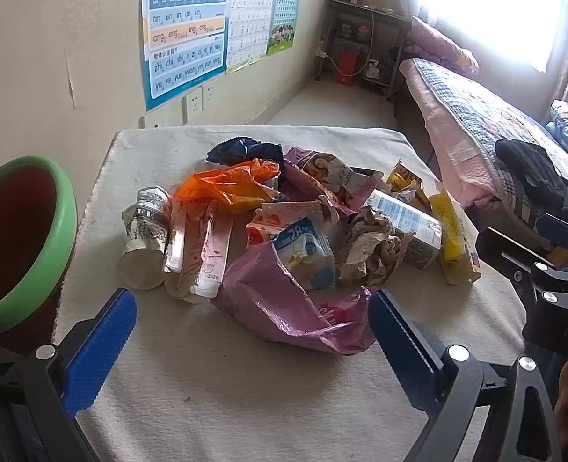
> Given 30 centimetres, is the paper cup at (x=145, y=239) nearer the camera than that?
yes
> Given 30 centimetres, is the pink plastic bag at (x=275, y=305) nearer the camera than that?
yes
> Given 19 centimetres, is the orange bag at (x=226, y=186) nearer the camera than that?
no
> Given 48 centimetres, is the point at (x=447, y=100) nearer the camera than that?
no
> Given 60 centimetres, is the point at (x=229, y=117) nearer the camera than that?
no
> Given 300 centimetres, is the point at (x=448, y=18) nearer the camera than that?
yes
